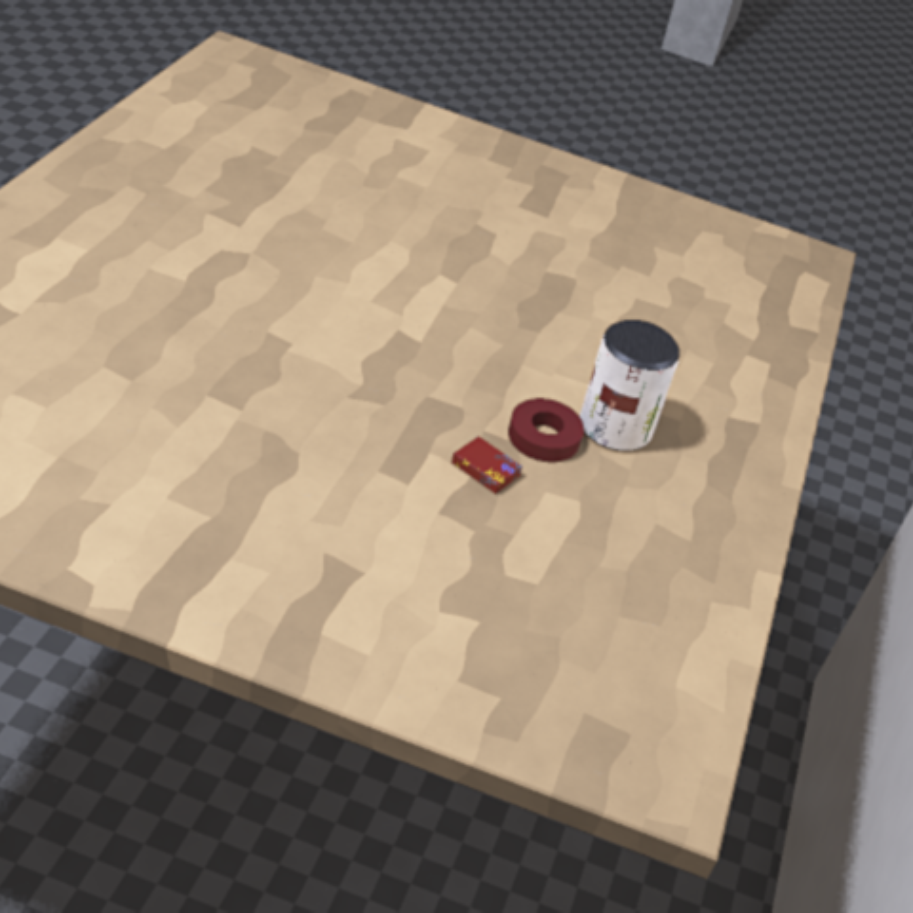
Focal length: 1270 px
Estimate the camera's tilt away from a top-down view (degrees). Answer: 47
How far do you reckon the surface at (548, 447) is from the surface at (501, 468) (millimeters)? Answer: 54
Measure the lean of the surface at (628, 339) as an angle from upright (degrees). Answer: 90
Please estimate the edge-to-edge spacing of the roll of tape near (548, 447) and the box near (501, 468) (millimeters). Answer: 25
